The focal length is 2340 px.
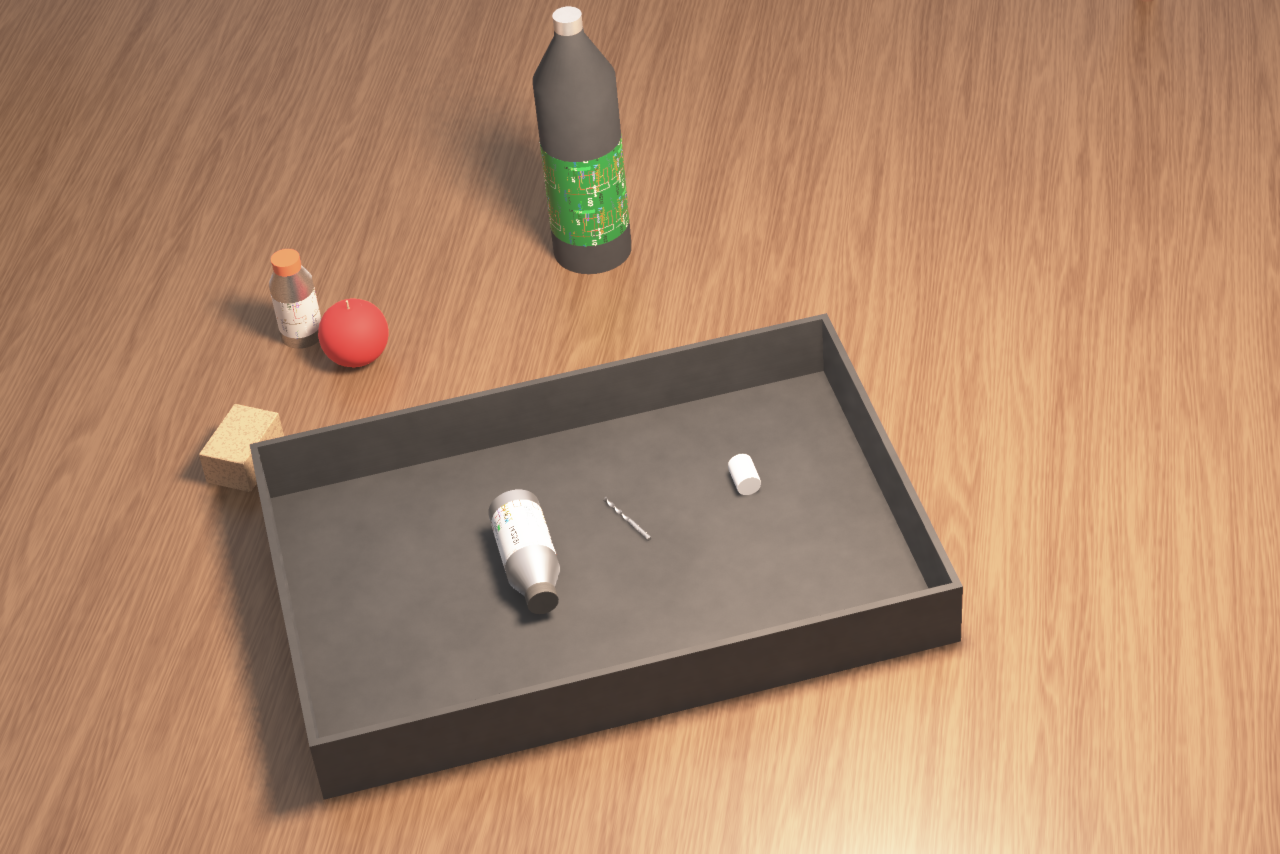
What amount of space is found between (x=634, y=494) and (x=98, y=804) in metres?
0.599

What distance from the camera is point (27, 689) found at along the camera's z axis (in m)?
2.203

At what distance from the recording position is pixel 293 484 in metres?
2.358

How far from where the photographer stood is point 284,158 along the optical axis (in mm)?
2786

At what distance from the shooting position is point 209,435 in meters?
2.441

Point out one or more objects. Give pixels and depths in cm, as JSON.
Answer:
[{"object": "cylinder", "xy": [744, 474], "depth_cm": 230.4}]

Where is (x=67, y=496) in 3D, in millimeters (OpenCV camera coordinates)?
(-586, 71, 2390)

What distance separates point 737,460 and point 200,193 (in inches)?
31.85

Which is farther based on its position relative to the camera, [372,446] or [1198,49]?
[1198,49]

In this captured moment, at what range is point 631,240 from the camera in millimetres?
2626

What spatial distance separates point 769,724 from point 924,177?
2.678 feet

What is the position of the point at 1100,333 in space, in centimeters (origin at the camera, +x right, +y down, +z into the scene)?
(48.4, -9.8, 245.7)

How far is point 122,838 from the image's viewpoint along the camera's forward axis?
206.7 centimetres

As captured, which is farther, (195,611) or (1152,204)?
(1152,204)

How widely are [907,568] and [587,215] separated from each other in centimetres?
56.6

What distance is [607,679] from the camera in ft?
6.798

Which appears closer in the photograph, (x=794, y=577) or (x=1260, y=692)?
(x=1260, y=692)

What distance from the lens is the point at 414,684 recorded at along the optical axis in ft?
7.116
